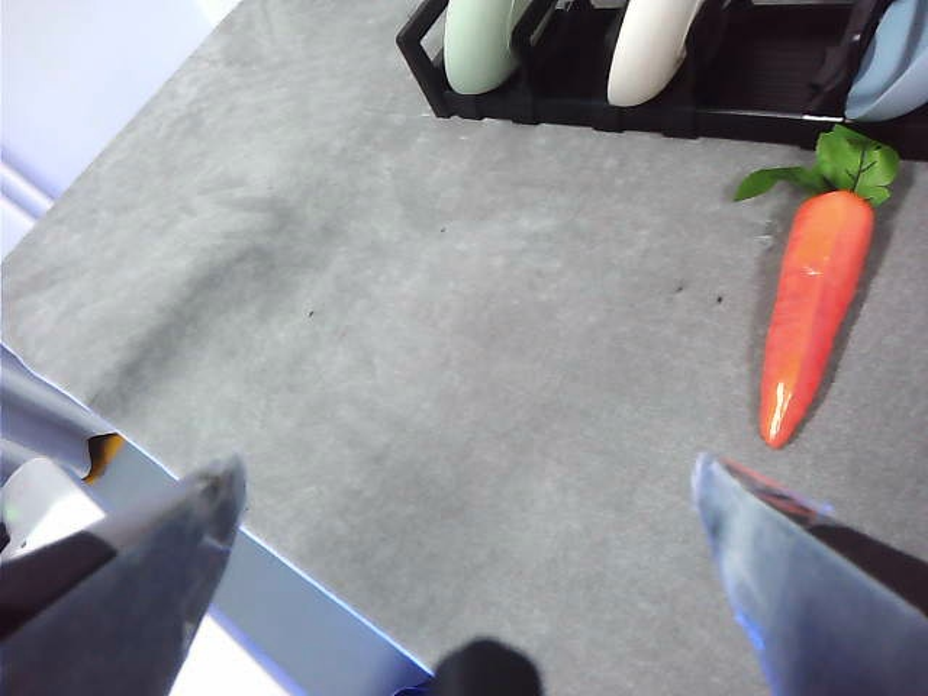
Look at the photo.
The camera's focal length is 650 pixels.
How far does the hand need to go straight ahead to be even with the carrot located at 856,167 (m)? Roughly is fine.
0.25 m forward.
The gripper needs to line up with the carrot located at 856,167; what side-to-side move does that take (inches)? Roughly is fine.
It comes to 8 in to the right.
